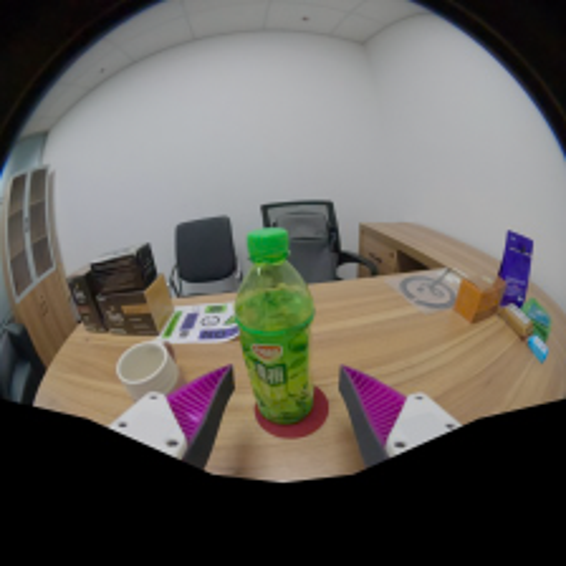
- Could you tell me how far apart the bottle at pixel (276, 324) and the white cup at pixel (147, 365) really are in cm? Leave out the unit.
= 21.4
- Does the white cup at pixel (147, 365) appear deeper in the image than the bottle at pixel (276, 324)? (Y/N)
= Y
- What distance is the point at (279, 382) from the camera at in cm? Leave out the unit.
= 17.5
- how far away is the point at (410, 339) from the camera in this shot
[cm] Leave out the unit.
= 31.8
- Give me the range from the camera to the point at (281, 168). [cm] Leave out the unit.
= 141.5
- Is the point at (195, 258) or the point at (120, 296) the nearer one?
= point at (120, 296)
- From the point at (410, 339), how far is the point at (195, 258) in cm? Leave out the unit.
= 122.3
